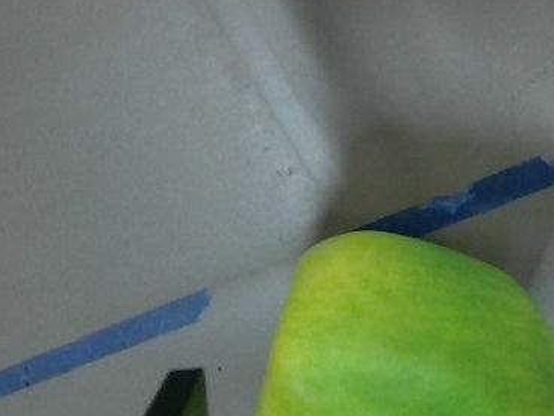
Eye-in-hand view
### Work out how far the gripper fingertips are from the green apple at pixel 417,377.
Roughly 0.5 in

